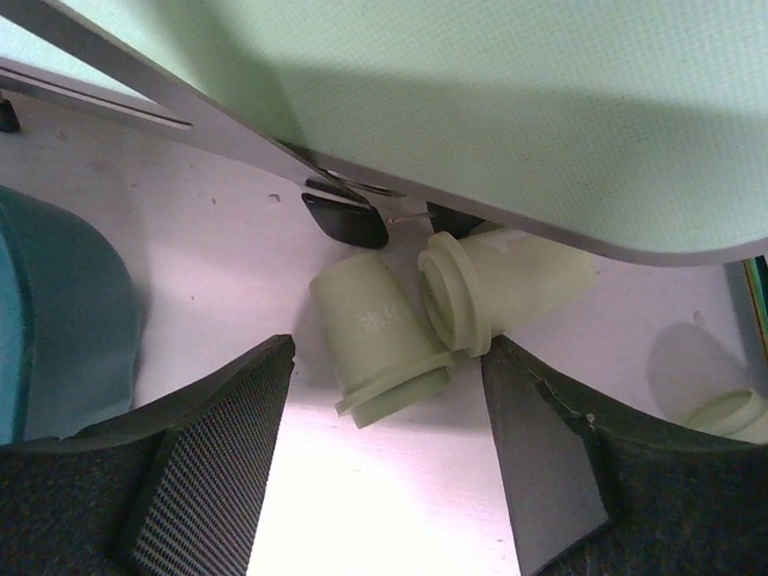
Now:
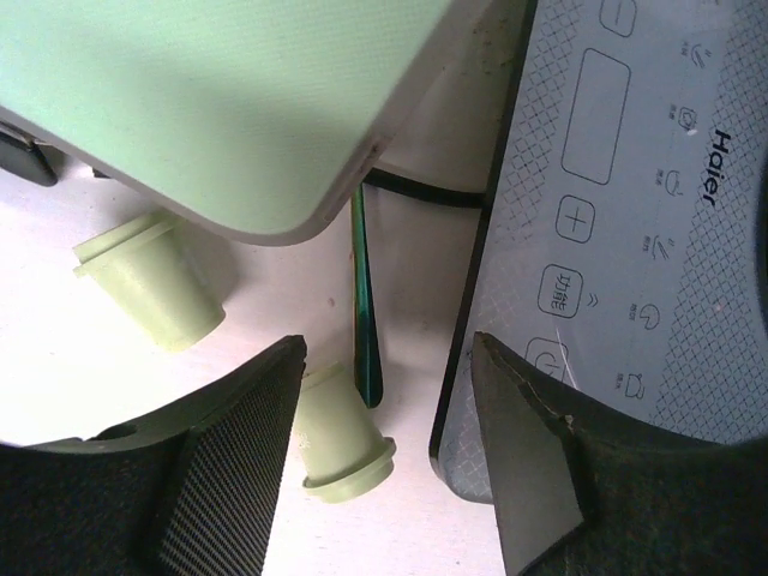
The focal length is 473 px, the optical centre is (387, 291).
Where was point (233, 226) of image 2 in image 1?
[639, 255]
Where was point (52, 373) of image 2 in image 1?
[407, 450]
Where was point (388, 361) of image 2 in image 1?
out of view
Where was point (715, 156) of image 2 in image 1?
out of view
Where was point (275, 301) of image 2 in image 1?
[626, 334]
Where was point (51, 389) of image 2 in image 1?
[409, 466]
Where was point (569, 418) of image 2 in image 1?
on the gripper
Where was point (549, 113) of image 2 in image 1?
out of view
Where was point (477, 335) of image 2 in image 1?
on the gripper
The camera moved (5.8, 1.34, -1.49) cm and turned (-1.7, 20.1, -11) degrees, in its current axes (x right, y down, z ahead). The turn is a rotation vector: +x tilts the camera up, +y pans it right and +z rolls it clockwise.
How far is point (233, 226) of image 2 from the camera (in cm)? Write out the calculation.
Same point in image 1: (639, 255)
Lens distortion: small
With the camera's turn undone = (639, 255) rotated by (1.7, -20.1, 11) degrees = (457, 274)
Parallax in x = 457 − 233 = 224 px
Pixels from centre = 457 − 387 = 70 px
Depth = (focal length × move right − pixels from centre × move ahead) / parallax = (473 × 5.8 − 70 × (-1.49)) / 224 = (2743.4 − (-104.3)) / 224 = 2847.7 / 224 = 12.7 cm
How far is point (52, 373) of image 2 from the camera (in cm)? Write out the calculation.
Same point in image 1: (407, 450)
Lens distortion: small
With the camera's turn undone = (407, 450) rotated by (1.7, -20.1, 11) degrees = (206, 428)
Parallax in x = 206 − 52 = 154 px
Pixels from centre = 206 − 387 = -181 px
Depth = (focal length × move right − pixels from centre × move ahead) / parallax = (473 × 5.8 − (-181) × (-1.49)) / 154 = (2743.4 − 269.69) / 154 = 2473.71 / 154 = 16.1 cm
